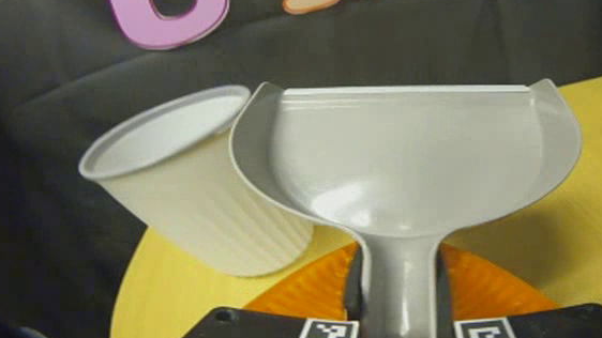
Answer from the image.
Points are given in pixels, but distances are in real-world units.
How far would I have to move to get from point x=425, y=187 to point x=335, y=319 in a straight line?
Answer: 10.0 centimetres
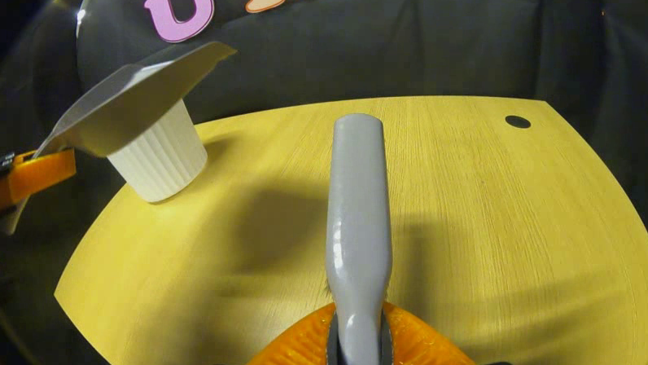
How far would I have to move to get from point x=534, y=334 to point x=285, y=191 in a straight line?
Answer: 31.4 centimetres
